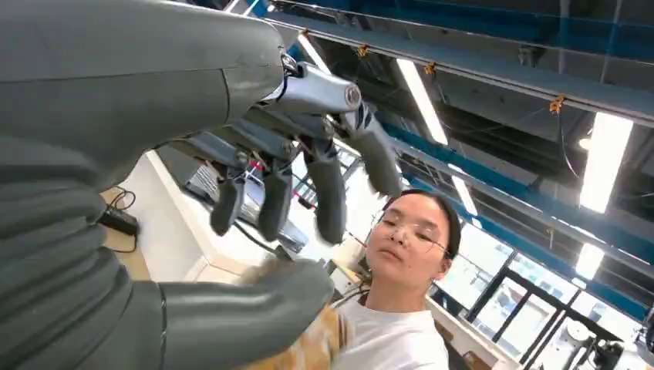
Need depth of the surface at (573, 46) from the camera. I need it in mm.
~2024 millimeters
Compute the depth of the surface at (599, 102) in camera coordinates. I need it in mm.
~2059 millimeters
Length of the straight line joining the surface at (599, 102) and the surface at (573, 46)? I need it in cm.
~39.2 centimeters
